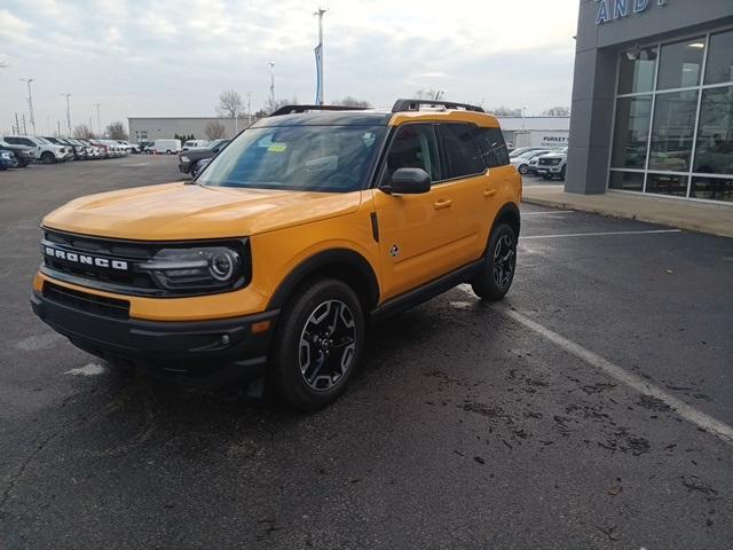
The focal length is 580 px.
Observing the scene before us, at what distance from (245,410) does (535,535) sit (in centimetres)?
191

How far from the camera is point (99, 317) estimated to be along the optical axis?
313cm

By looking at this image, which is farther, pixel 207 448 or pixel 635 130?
pixel 635 130

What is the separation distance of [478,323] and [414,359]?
1.13m

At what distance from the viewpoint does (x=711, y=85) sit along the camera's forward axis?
1433 cm

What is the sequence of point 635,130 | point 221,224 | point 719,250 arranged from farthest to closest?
point 635,130
point 719,250
point 221,224

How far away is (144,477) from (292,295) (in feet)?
4.03

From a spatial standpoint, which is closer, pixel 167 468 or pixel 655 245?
pixel 167 468

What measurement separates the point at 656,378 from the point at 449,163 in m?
2.35

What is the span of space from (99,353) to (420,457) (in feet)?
6.20

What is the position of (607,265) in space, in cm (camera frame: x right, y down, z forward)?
(336, -14, 812)

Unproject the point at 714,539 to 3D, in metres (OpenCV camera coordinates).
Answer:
(1.50, 1.14, 2.51)

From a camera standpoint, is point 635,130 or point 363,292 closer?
point 363,292

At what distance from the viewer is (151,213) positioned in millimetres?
3314

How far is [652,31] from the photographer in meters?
14.8

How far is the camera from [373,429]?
347 cm

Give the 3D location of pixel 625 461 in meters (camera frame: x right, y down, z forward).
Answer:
(1.39, 1.00, 3.12)

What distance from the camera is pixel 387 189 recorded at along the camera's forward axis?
160 inches

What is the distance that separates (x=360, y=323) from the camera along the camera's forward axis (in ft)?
12.8

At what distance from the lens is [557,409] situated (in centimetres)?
370

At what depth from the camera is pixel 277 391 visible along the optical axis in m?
3.43

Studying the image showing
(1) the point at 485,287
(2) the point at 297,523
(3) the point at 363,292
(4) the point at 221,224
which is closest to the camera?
(2) the point at 297,523

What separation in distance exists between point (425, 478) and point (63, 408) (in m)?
2.33
